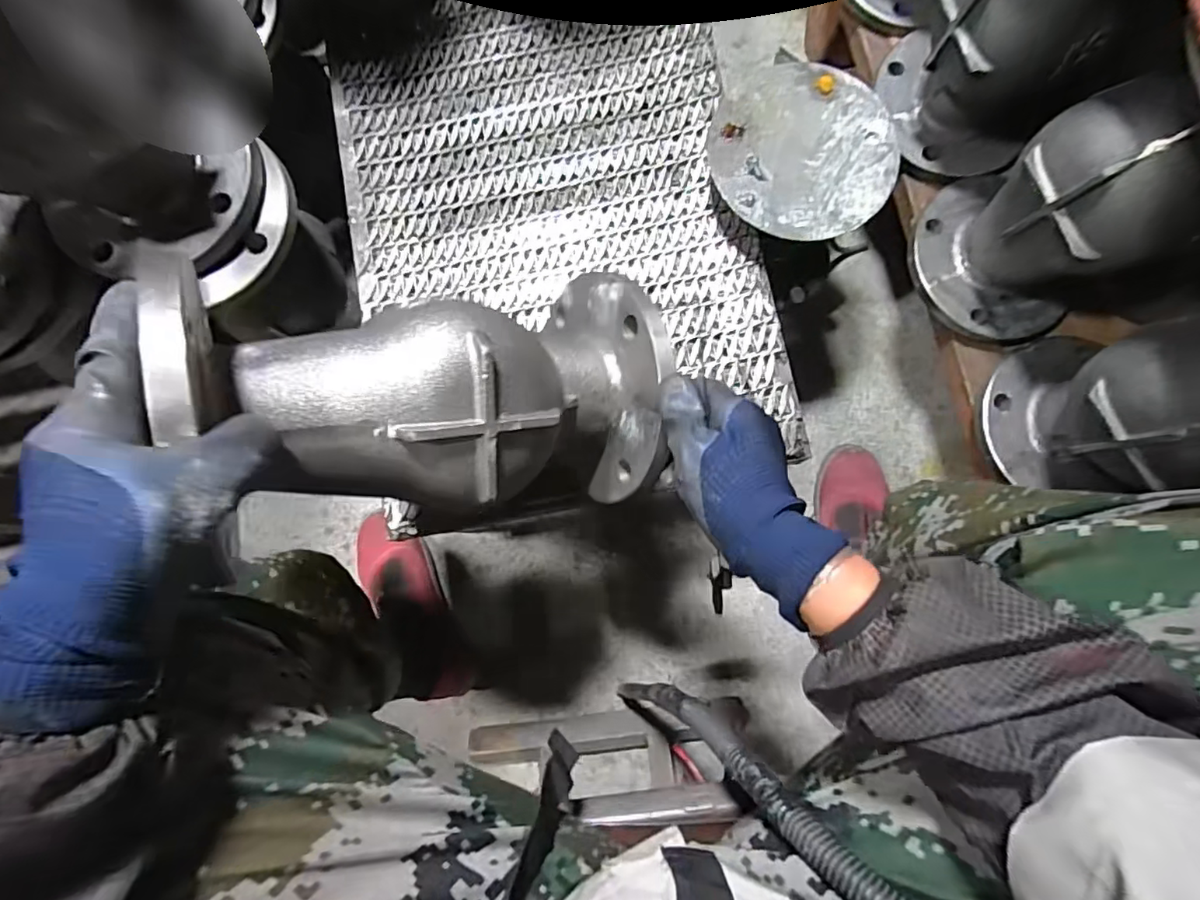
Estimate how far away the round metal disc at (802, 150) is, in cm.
49.7
